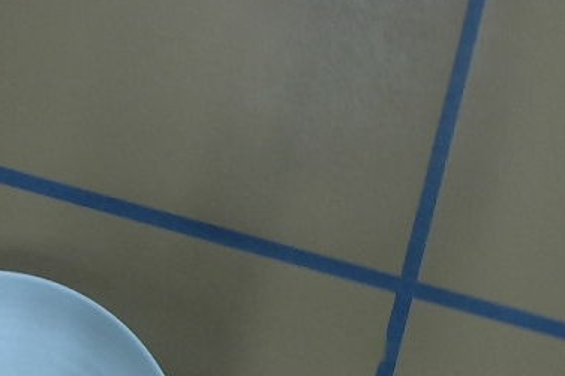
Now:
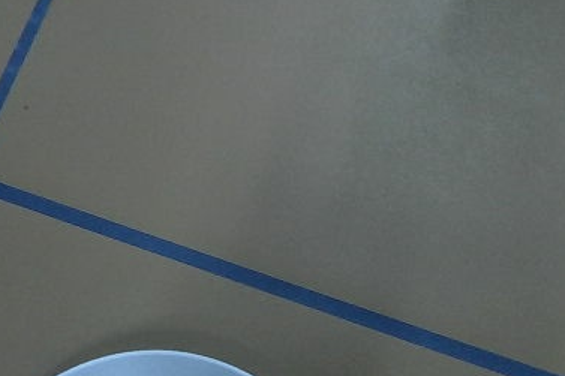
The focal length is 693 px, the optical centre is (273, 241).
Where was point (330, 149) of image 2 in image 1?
[150, 61]
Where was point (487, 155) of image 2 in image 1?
[306, 61]
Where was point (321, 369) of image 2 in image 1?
[151, 281]
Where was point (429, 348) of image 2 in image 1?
[255, 253]
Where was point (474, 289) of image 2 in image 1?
[296, 194]
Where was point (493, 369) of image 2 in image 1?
[316, 268]
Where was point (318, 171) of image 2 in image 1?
[139, 84]
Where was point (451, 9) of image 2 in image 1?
out of view
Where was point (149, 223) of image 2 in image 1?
out of view
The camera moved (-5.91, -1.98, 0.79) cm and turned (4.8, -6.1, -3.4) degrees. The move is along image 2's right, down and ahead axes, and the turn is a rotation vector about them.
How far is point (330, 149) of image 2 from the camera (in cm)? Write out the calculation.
Same point in image 1: (150, 61)
Lens distortion: small
With the camera's turn undone = (150, 61) rotated by (-4.8, 6.1, 3.4) degrees = (235, 119)
Parallax in x = 235 - 330 = -95 px
Pixels from centre = 235 - 273 = -38 px
Depth = (focal length * move right - pixels from centre * move ahead) / parallax = (693 * (-5.91) - (-38) * 0.79) / (-95) = (-4095.63 - (-30.02)) / (-95) = -4065.61 / (-95) = 42.8 cm
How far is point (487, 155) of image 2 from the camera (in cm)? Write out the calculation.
Same point in image 1: (306, 61)
Lens distortion: small
With the camera's turn undone = (306, 61) rotated by (-4.8, 6.1, 3.4) degrees = (388, 125)
Parallax in x = 388 - 487 = -99 px
Pixels from centre = 388 - 273 = 115 px
Depth = (focal length * move right - pixels from centre * move ahead) / parallax = (693 * (-5.91) - 115 * 0.79) / (-99) = (-4095.63 - 90.85) / (-99) = -4186.48 / (-99) = 42.3 cm
